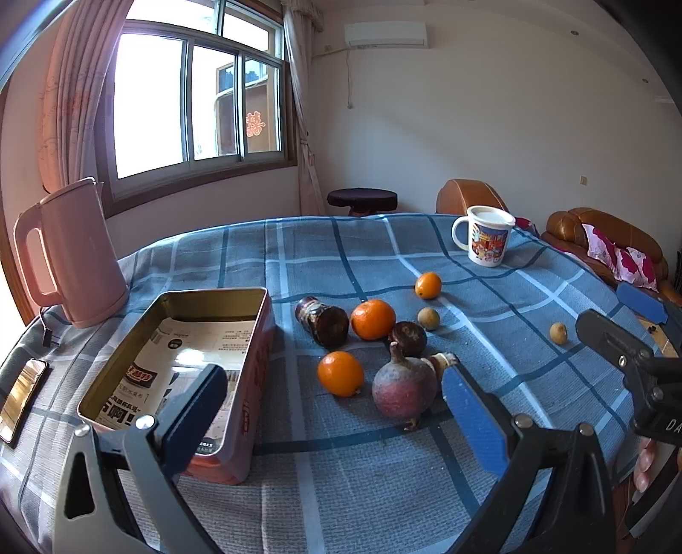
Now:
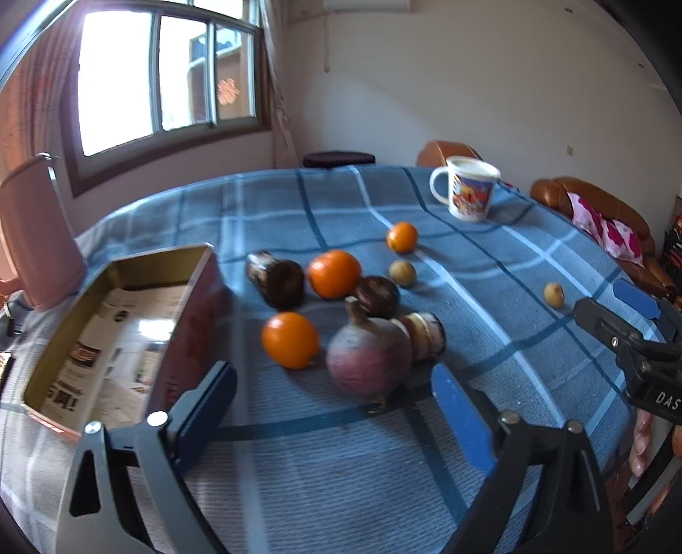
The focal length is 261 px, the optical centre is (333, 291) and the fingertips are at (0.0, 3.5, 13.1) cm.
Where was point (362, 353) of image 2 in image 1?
[401, 384]
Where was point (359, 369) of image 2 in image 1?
[398, 396]
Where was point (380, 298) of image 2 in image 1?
[410, 341]
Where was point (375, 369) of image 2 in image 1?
[411, 396]
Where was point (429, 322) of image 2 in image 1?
[450, 360]
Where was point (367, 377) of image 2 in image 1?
[405, 402]
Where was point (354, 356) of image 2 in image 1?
[394, 386]
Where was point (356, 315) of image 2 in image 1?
[396, 355]
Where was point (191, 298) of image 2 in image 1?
[255, 335]
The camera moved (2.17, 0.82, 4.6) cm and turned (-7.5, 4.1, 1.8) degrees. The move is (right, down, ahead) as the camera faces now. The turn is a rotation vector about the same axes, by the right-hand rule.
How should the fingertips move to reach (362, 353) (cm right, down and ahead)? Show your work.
Match in image 1: (401, 384)
Lens distortion: too large to triangulate
Depth ≈ 13.8 cm
Right of the camera = (x - centre x) · depth / focal length = (362 - 333) · 13.8 / 261 = 1.5 cm
Down from the camera = (y - centre y) · depth / focal length = (353 - 291) · 13.8 / 261 = 3.3 cm
From the fingertips = (right, down, depth) - fingertips = (1.5, 3.3, 13.8) - (0.0, 3.5, 13.1) = (1.5, -0.2, 0.7) cm
Would closing now pinch that exact spot? maybe
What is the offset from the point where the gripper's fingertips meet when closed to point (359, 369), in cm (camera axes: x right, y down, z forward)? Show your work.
Match in image 1: (398, 396)
Lens distortion: too large to triangulate
Depth ≈ 13.7 cm
Right of the camera = (x - centre x) · depth / focal length = (359 - 333) · 13.7 / 261 = 1.4 cm
Down from the camera = (y - centre y) · depth / focal length = (369 - 291) · 13.7 / 261 = 4.1 cm
From the fingertips = (right, down, depth) - fingertips = (1.4, 4.1, 13.7) - (0.0, 3.5, 13.1) = (1.4, 0.6, 0.6) cm
Would closing now pinch that exact spot? yes
